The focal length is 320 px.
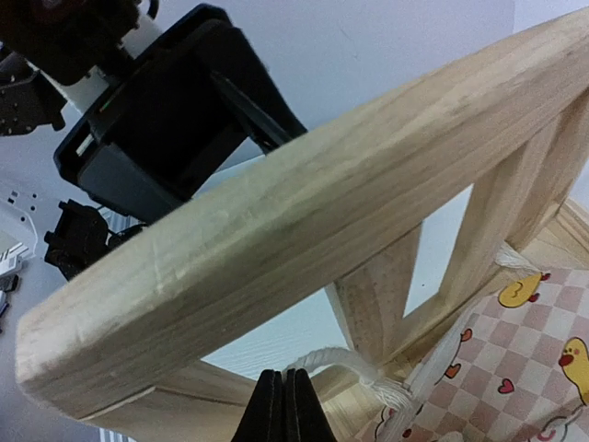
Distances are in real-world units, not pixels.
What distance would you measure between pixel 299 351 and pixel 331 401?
0.129m

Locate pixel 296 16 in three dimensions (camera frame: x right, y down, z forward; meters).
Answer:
(0.013, -0.286, 0.378)

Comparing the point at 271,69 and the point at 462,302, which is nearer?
the point at 462,302

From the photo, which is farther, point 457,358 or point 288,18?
point 288,18

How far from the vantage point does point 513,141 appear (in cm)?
6.8

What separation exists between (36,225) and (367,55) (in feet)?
1.706

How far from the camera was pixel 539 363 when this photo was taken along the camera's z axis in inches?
4.89

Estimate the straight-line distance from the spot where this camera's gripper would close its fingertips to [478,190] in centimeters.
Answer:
10.2

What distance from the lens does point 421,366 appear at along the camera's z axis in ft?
0.605

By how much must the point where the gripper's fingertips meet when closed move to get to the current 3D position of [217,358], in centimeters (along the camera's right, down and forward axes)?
(-8.1, 10.8, 24.8)

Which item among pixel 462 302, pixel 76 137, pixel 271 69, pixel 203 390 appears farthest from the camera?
pixel 271 69

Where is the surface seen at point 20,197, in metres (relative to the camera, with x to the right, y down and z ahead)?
(-0.310, -0.028, 0.276)

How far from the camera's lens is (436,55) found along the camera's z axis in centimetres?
46.5

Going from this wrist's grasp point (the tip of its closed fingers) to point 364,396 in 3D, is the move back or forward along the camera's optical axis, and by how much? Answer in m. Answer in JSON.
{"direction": "forward", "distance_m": 0.100}

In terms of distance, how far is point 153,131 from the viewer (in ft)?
0.385

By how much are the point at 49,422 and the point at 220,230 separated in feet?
1.760

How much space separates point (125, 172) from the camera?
100 millimetres

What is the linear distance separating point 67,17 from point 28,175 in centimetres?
58.2

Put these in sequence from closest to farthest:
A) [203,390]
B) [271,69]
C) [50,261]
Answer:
1. [203,390]
2. [50,261]
3. [271,69]

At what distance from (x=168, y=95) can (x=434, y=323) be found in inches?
8.01

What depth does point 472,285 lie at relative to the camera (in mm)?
175

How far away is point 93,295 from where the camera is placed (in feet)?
0.152

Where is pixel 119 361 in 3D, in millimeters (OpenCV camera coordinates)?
(-32, 26, 50)

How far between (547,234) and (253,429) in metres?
0.285

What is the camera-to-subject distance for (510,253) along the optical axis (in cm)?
18.9

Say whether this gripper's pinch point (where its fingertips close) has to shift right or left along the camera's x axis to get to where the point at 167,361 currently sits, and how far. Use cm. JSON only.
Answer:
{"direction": "left", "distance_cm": 2.4}
